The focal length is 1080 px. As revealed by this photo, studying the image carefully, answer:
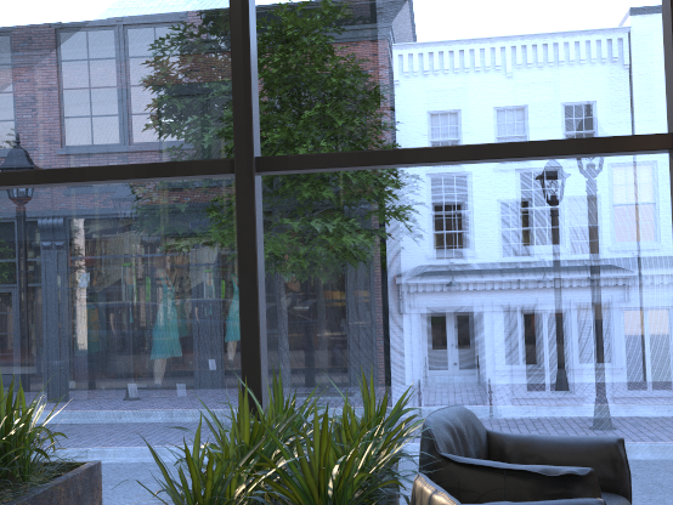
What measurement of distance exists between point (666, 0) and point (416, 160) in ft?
4.49

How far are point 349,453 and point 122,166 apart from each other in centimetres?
242

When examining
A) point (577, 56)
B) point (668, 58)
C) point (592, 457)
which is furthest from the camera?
point (577, 56)

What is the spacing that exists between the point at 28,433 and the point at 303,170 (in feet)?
6.01

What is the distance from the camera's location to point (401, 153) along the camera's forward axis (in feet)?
17.3

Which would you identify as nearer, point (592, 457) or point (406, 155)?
point (592, 457)

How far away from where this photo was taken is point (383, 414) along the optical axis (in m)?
5.03

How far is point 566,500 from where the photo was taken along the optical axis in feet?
12.8

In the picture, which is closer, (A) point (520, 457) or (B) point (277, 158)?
(A) point (520, 457)

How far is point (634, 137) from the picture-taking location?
518cm

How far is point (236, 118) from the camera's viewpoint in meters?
5.31

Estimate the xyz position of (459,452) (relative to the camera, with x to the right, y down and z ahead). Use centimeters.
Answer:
(52, 86, 469)

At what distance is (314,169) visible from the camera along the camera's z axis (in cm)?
532

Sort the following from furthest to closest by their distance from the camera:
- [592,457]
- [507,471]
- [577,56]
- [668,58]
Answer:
[577,56], [668,58], [592,457], [507,471]

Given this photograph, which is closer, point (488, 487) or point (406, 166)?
point (488, 487)

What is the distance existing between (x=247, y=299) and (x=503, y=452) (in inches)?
55.2

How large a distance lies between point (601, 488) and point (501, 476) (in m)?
0.82

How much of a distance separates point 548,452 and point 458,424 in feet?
1.56

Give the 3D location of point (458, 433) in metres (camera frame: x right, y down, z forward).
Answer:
(0.52, 0.79, 4.74)

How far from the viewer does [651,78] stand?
2197 cm

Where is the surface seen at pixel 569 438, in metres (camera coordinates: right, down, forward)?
(1.04, 0.84, 4.99)

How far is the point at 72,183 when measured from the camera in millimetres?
5504

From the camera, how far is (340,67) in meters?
20.4
